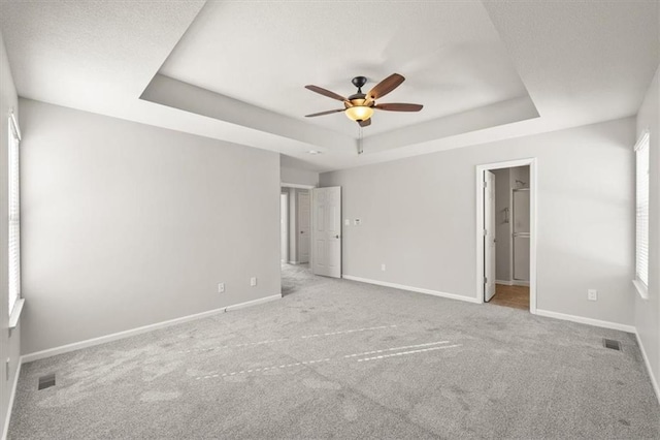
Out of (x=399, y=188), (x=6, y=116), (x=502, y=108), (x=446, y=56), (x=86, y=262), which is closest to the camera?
(x=6, y=116)

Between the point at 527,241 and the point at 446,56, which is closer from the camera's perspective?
the point at 446,56

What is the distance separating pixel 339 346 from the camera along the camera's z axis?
319 centimetres

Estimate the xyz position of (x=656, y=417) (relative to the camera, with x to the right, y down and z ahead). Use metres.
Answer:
(2.06, 1.24, 2.05)

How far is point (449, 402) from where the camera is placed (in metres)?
2.22

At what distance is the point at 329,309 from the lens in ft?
14.7

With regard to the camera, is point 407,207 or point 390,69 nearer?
point 390,69

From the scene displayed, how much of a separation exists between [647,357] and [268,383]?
3.16 meters

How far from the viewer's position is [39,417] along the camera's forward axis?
2.09m

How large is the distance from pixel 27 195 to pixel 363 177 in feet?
15.8

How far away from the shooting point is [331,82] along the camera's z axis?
10.5ft

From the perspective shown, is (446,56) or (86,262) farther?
(86,262)

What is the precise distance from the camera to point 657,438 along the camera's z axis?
73.6 inches

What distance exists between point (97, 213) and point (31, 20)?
1969 mm

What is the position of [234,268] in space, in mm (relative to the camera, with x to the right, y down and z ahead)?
(-1335, 671, 4551)

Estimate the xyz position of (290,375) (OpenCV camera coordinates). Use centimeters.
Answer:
(-32, 125, 262)

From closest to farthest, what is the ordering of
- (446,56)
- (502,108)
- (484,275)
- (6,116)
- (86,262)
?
(6,116) < (446,56) < (86,262) < (502,108) < (484,275)

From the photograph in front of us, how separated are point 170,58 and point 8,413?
277 cm

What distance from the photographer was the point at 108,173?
11.2ft

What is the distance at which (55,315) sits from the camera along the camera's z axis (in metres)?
3.07

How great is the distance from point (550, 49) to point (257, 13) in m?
1.93

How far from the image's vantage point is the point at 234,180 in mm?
4543

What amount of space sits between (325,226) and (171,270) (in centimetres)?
362
